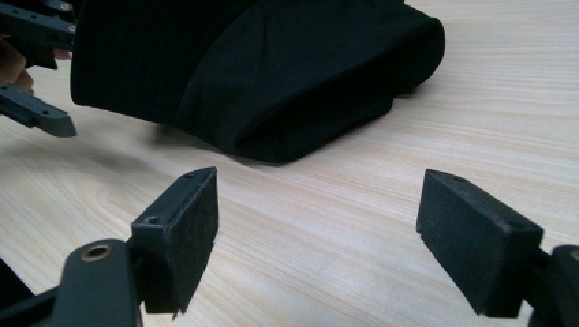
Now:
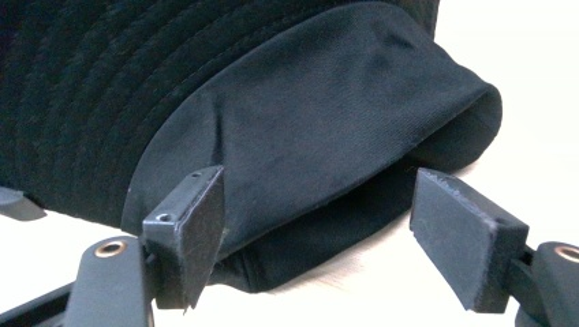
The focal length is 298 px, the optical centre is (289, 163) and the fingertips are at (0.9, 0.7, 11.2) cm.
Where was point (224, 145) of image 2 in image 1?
[268, 44]
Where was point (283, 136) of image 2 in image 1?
[308, 39]
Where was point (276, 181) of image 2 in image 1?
[305, 64]
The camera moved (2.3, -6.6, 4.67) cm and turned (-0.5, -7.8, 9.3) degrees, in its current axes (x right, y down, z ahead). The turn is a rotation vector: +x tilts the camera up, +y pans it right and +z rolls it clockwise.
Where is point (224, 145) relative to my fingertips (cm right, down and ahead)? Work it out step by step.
Same point in image 1: (268, 44)
Lens distortion: small
Without the rotation = (268, 44) rotated by (0.5, 7.8, -9.3) degrees = (289, 43)
Parallax in y = 43 − 145 = -102 px
Pixels from centre = 43 − 163 = -120 px
Depth = (focal length × move down − pixels from centre × move ahead) / parallax = (298 × (-6.6) − (-120) × 4.67) / (-102) = (-1966.8 − (-560.4)) / (-102) = -1406.4 / (-102) = 13.8 cm
Right of the camera = (x − centre x) × depth / focal length = (224 − 289) × 13.8 / 298 = -3.0 cm
Down from the camera = (y − centre y) × depth / focal length = (145 − 163) × 13.8 / 298 = -0.8 cm
Offset = (right, down, depth) − fingertips = (-3.0, -0.8, 13.8) − (0.9, 0.7, 11.2) = (-3.9, -1.5, 2.6) cm
Would the fingertips close on that exact spot? no
